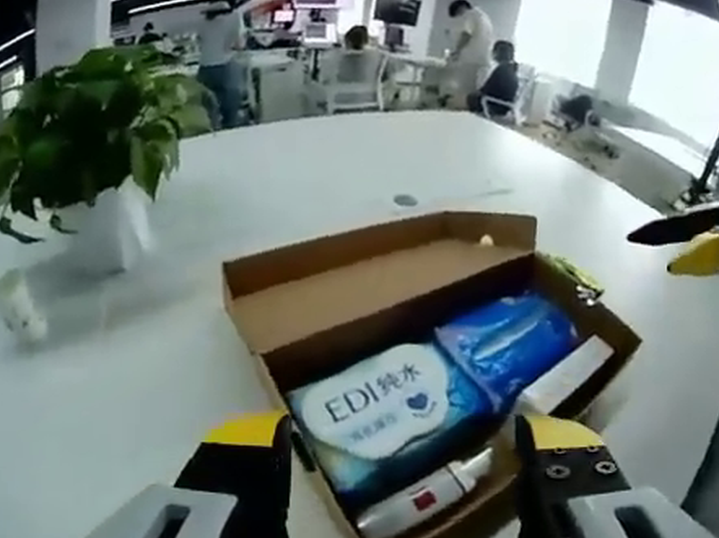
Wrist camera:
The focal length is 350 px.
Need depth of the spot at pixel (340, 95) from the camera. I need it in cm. About 246.7 centimetres
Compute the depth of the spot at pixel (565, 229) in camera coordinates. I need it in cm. About 54.4 centimetres
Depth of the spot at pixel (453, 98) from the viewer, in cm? About 332.8 centimetres
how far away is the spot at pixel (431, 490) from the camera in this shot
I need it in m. About 0.203 metres
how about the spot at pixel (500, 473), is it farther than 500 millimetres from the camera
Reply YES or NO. NO
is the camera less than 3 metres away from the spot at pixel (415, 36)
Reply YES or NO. NO
